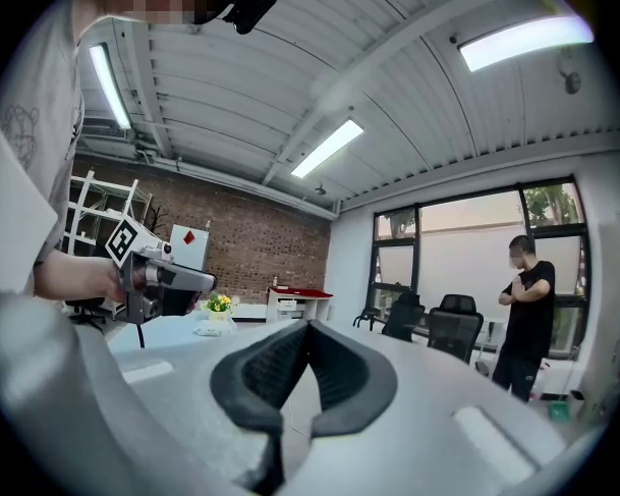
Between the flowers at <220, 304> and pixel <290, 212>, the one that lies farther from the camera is pixel <290, 212>.
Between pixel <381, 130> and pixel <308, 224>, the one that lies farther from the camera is pixel <308, 224>.
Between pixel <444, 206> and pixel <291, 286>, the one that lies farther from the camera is pixel <291, 286>.
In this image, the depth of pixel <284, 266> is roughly 3.32 m.
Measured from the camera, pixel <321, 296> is 2.99 m away.
